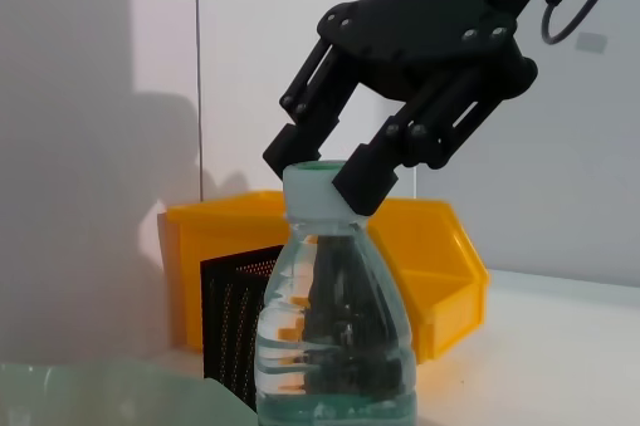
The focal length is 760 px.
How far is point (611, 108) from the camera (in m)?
0.85
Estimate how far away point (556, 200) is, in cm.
89.4
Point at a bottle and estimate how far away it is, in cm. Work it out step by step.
Pixel: (333, 353)
Endpoints: (258, 323), (408, 323)
Span in the image = 408 − 258 = 150 px
Physical span ≈ 5.4 cm
Distance = focal length × physical span / span in the image = 760 × 5.4 / 150 = 27.4 cm
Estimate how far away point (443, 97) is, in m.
0.28
